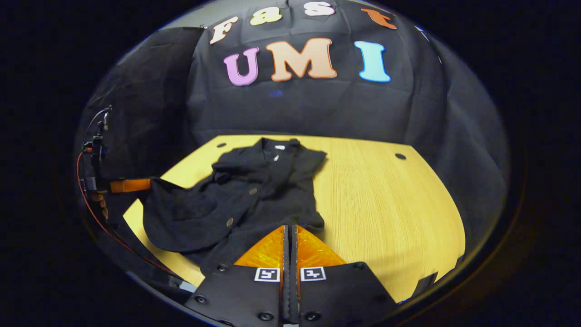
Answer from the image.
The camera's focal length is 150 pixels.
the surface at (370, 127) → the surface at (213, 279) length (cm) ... 88
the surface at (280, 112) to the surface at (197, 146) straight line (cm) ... 93
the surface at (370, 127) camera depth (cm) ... 68
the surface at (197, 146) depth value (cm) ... 123
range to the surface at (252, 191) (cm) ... 34
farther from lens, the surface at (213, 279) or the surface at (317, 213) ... surface at (317, 213)
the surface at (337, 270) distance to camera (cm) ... 7
